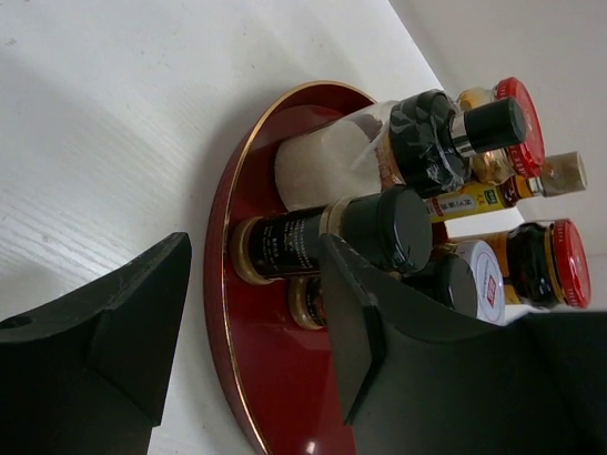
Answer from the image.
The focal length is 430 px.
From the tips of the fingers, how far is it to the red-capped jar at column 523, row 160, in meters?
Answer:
around 0.193 meters
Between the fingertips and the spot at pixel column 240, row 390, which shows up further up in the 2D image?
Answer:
the fingertips
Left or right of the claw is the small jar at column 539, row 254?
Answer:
right
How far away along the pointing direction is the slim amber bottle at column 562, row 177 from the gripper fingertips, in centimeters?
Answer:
around 11.4 centimeters
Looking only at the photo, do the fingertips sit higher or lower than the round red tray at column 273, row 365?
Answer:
higher
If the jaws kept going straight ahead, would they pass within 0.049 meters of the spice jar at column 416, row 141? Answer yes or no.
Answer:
no
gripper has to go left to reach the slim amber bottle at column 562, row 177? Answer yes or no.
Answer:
no
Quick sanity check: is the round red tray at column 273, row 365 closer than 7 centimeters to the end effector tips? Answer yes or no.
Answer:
no
